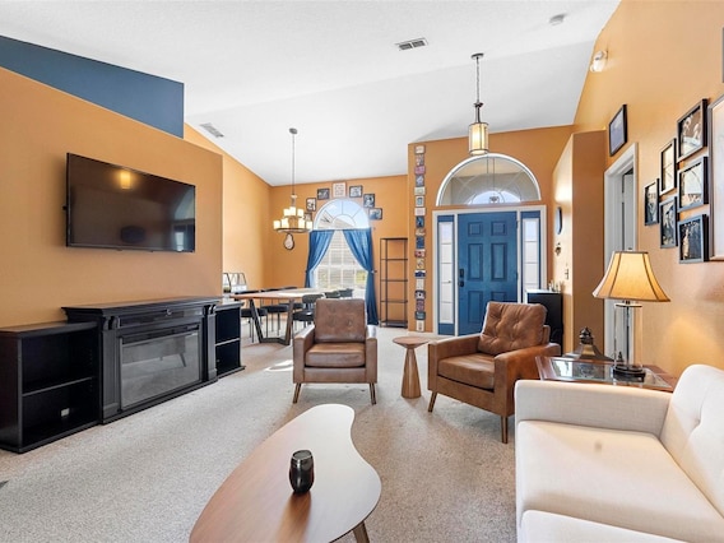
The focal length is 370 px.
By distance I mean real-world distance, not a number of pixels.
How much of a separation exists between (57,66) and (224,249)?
4.16 m

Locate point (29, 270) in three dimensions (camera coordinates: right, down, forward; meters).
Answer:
(-2.36, -0.01, 2.76)

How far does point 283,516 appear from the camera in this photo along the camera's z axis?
120 centimetres

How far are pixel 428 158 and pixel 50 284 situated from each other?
17.5 ft

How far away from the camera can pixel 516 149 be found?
591 centimetres

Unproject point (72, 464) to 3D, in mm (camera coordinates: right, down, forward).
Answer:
(-1712, 1142, 2283)

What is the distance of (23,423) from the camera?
2.59 meters

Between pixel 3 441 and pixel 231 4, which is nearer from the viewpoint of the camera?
pixel 3 441

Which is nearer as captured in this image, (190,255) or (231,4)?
(231,4)

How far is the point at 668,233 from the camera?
2.24 m

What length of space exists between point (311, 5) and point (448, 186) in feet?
12.8

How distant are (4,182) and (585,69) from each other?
5910mm

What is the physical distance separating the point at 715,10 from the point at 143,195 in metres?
4.09

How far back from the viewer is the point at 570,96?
5.07 m

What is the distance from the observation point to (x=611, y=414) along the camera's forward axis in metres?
1.65

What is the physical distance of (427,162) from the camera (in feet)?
21.0

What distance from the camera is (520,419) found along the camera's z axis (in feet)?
5.84

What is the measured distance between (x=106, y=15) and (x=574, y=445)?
13.8 feet

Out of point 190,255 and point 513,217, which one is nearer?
point 190,255

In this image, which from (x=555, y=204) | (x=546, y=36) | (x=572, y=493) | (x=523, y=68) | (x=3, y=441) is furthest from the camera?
(x=555, y=204)

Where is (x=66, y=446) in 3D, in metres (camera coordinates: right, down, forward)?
(-1.91, 1.14, 2.51)

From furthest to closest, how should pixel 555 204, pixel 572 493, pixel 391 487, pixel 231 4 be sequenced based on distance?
pixel 555 204
pixel 231 4
pixel 391 487
pixel 572 493

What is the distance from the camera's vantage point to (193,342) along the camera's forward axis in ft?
11.9
